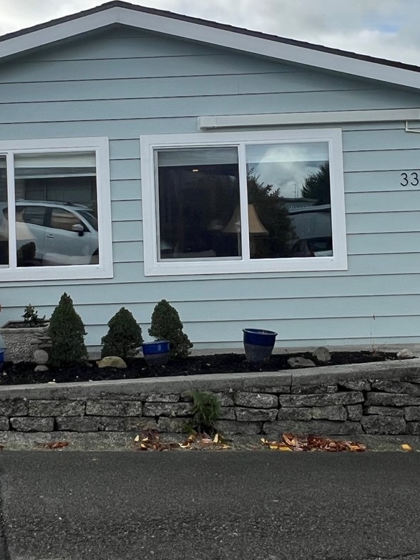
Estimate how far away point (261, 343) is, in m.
6.820
